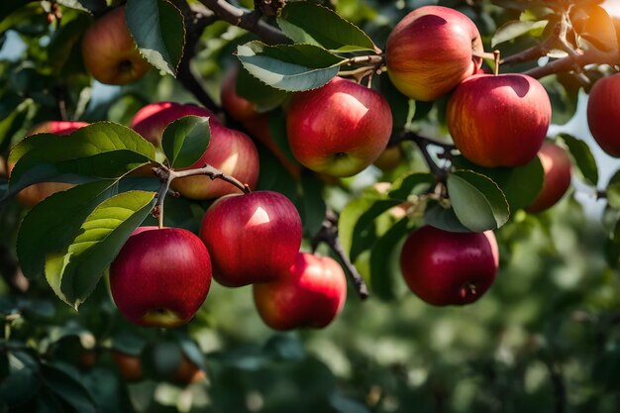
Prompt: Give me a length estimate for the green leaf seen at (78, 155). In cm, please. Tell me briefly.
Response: I'd put the green leaf seen at (78, 155) at 10 cm.

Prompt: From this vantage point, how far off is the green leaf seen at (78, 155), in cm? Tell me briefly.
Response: 77 cm from the camera.

